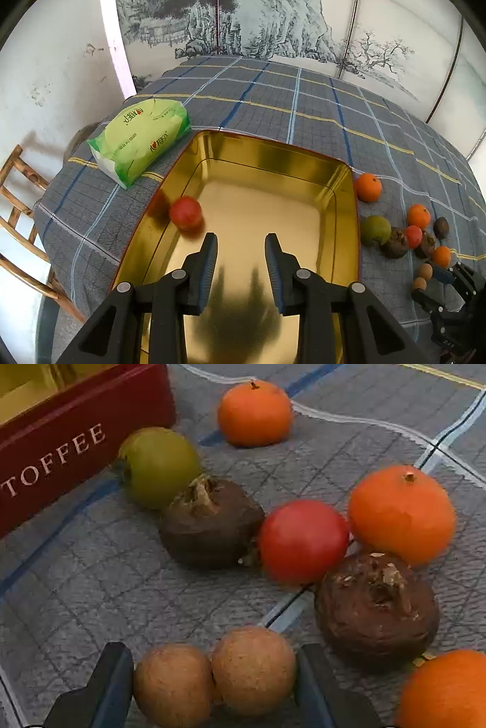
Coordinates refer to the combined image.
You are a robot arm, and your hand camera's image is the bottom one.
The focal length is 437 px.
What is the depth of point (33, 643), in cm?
15.1
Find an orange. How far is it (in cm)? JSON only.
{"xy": [464, 706], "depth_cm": 8.6}
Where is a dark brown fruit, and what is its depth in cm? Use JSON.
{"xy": [376, 609], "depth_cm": 12.0}
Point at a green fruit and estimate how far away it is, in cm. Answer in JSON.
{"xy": [159, 464], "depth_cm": 17.7}
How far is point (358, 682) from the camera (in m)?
0.126
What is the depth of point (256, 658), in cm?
11.0
